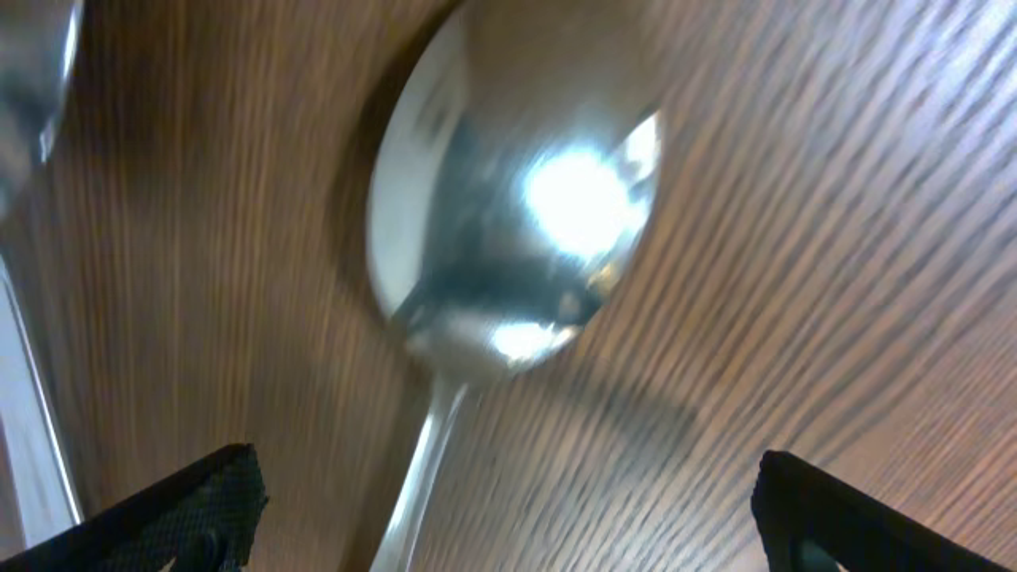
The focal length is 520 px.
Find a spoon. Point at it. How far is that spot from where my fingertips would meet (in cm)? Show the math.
Where the fingertips would meet: pixel (502, 473), depth ≈ 9.5 cm
Spoon: pixel (514, 185), depth ≈ 8.5 cm
Forward = object depth − fingertip depth = 8.5 − 9.5 = -1.0 cm
Right of the fingertips ≈ 0.2 cm
Down from the fingertips ≈ -5.1 cm
Distance = √(forward² + right² + down²) = √((-1.0)² + 0.2² + (-5.1)²) = 5.2 cm
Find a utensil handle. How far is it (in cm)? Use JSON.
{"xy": [401, 542], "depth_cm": 12.5}
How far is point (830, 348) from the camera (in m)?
0.097
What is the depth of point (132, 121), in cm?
8.6
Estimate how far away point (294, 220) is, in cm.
9.2
